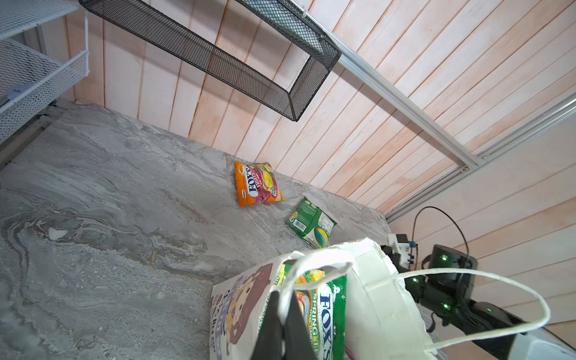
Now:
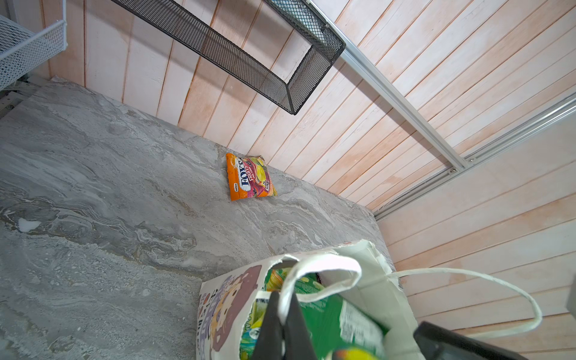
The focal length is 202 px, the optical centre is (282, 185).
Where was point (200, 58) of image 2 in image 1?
[206, 75]
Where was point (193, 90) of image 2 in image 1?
[201, 103]
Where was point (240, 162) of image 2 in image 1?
[248, 169]
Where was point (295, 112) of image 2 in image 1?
[297, 119]
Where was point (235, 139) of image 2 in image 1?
[242, 147]
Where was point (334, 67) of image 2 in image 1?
[334, 74]
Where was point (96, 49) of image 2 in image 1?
[114, 72]
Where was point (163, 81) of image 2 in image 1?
[174, 97]
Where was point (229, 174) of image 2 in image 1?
[237, 181]
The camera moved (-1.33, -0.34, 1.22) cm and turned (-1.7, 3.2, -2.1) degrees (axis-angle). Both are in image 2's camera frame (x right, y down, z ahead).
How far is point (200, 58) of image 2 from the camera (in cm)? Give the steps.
Match in image 1: (206, 75)
Lens distortion: small, but non-square pixels can throw off triangulation
Estimated depth ~ 43.0 cm
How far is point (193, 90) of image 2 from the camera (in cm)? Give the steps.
Match in image 1: (201, 103)
Lens distortion: small
Without the rotation = (201, 103) rotated by (1.7, -3.2, 2.1) degrees = (190, 91)
Parallax in x = 190 - 193 = -3 px, too small to triangulate
Estimated depth ~ 47.3 cm
